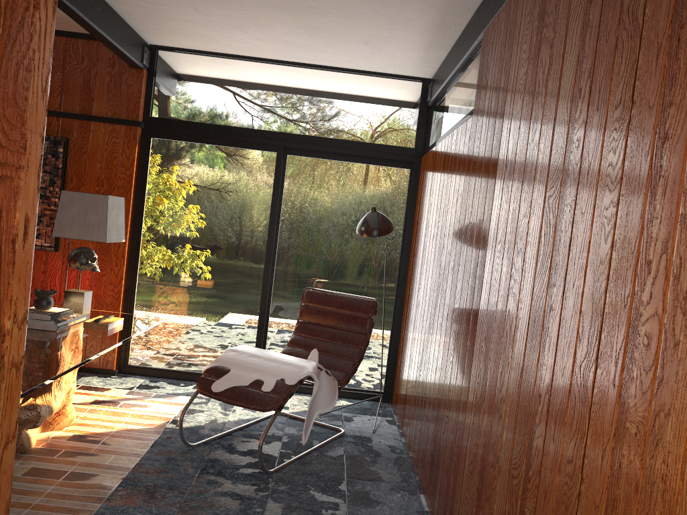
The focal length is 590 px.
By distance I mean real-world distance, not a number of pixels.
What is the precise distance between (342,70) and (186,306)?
2.21 metres

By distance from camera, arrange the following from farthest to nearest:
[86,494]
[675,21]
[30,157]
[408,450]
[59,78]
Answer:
[59,78]
[408,450]
[86,494]
[675,21]
[30,157]

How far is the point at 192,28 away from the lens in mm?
4072

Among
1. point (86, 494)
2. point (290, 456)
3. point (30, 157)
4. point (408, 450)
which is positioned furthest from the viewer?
point (408, 450)

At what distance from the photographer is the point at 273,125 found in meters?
4.64

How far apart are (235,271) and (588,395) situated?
3618mm

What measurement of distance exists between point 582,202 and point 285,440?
266 cm

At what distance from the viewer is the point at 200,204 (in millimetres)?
4662

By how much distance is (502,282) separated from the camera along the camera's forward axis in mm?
2134

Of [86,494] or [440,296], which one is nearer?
[86,494]

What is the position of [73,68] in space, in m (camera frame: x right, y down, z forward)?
(-2.05, -1.43, 4.52)

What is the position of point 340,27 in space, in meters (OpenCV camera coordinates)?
(-0.02, -1.44, 3.72)

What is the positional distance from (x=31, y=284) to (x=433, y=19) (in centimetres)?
352

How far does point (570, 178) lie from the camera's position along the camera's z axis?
162cm

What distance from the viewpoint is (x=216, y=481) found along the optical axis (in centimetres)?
297

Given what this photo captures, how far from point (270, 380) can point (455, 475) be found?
117cm

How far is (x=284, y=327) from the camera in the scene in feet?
15.6

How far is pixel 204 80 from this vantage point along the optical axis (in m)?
4.62

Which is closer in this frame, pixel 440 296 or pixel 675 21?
pixel 675 21

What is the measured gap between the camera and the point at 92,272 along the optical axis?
459 cm

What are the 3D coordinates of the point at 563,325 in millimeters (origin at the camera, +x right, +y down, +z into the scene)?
(574, 178, 1555)

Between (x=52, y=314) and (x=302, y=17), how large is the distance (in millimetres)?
2231

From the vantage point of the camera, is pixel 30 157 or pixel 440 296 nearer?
pixel 30 157
